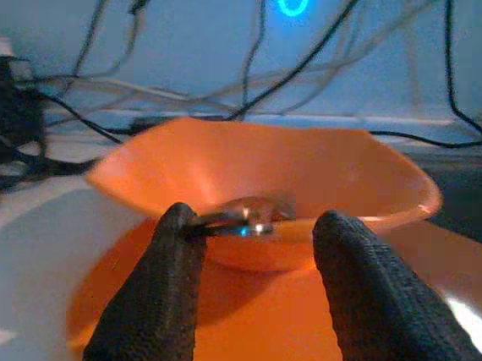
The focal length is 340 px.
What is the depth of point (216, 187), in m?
0.274
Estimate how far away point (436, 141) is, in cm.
49.7
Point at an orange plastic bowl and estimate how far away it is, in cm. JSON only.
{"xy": [203, 164], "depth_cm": 27.7}
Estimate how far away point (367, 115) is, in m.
0.512
